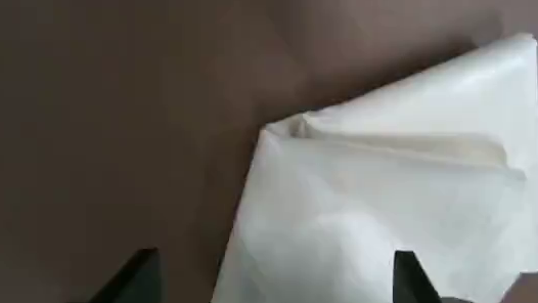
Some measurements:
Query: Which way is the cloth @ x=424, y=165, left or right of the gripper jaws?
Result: right
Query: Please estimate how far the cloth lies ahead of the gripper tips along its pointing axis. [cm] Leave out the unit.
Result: 10.5
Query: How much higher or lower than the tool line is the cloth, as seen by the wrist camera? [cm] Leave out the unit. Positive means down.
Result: -1.3
